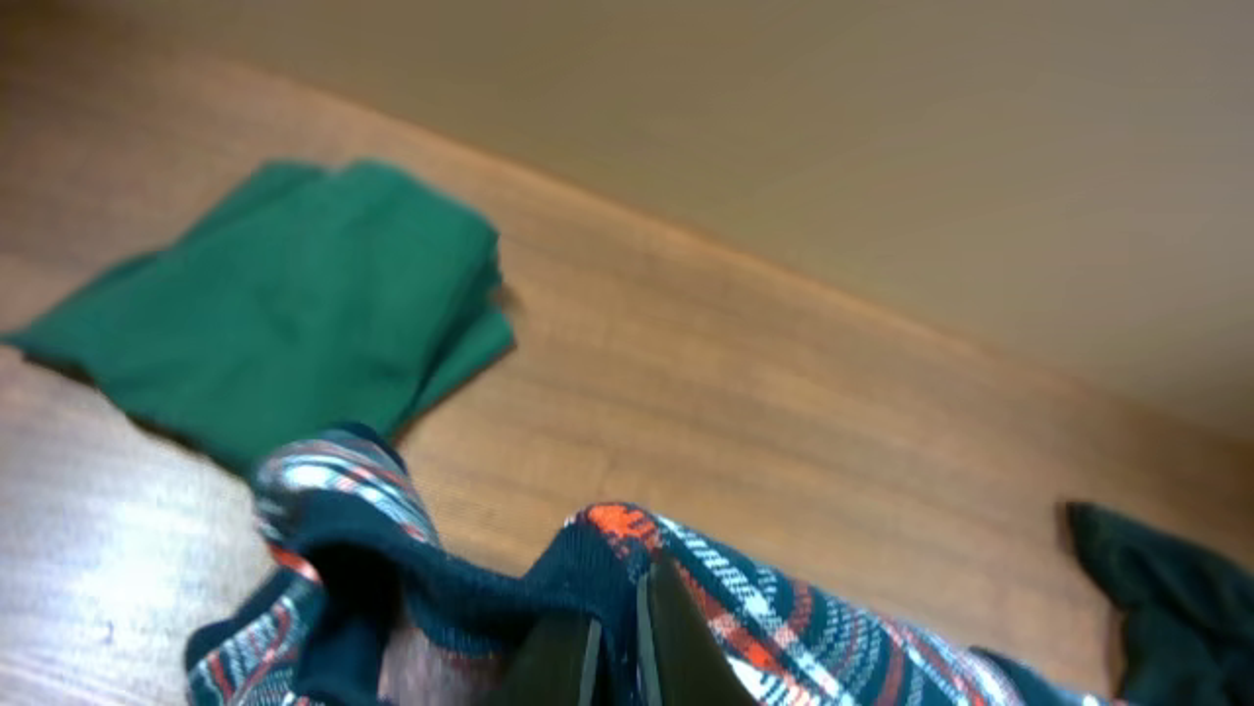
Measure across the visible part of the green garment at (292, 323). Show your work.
Real size ≈ 24.9 cm
Endpoints: (143, 422), (467, 209)
Size in pixels = √((467 − 143)² + (422 − 209)²) = 388 px
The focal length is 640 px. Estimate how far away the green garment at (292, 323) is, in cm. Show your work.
Distance from the camera = focal length × real size / size in pixels = 640 × 24.9 / 388 = 41.1 cm
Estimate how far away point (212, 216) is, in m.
0.481
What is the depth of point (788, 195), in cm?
61.9
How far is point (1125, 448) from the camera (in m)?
0.725
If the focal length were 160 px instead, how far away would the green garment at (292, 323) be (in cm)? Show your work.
Distance from the camera = focal length × real size / size in pixels = 160 × 24.9 / 388 = 10.3 cm
